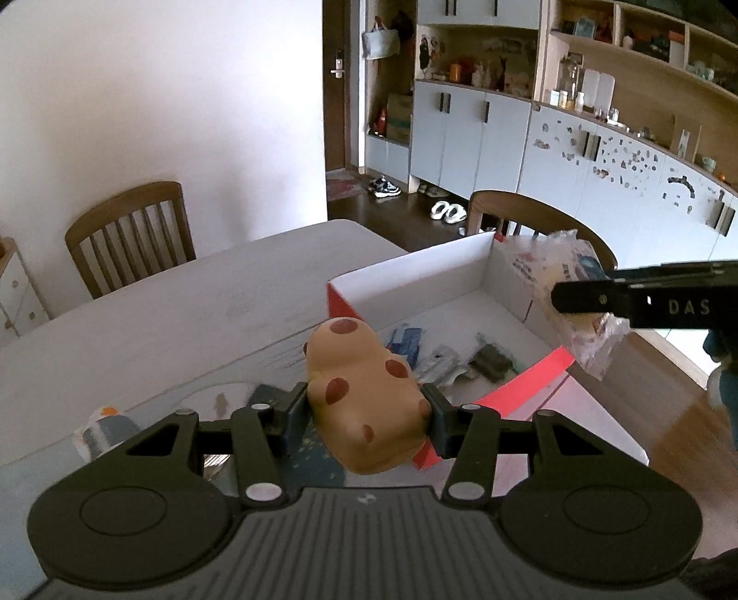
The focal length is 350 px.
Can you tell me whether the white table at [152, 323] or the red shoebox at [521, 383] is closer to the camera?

the red shoebox

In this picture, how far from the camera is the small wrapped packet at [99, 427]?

approximately 28.4 cm

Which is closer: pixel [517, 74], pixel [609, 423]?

pixel [609, 423]

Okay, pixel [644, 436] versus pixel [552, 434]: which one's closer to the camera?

pixel [552, 434]

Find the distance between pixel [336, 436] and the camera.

approximately 11.6 cm

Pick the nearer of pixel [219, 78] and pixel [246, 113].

pixel [219, 78]

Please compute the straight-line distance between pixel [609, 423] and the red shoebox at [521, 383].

approximately 18.9 cm

